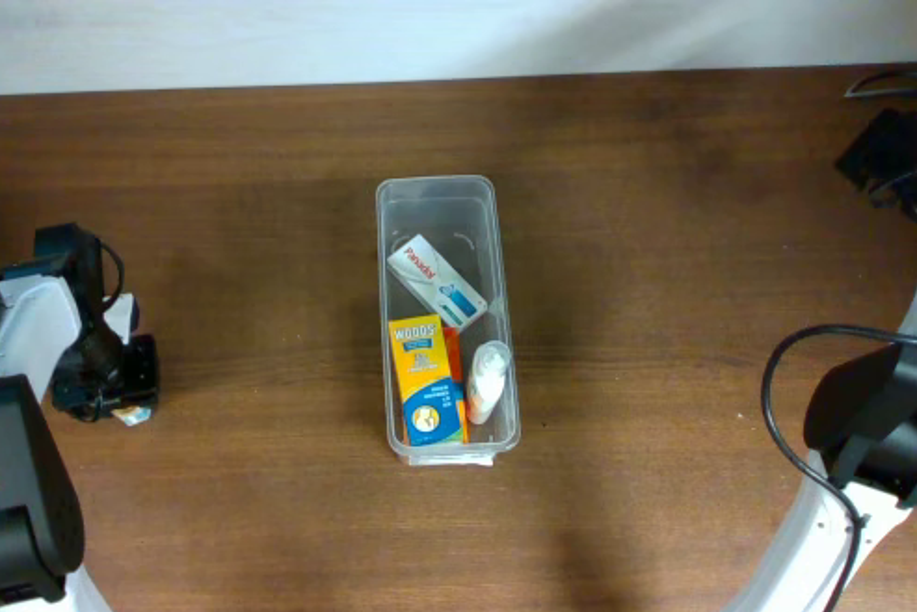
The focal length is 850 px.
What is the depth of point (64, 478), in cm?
53.1
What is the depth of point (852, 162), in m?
0.773
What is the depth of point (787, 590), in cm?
63.7
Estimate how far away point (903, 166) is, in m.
0.711
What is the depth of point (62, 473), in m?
0.530
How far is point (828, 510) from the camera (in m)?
0.601
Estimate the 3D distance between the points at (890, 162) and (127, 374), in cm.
72.5
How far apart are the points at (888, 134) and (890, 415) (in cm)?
32.6
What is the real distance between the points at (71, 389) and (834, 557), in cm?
68.5
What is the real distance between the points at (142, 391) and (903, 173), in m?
0.715
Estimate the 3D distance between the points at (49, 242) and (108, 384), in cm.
14.4
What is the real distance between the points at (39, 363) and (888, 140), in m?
0.721
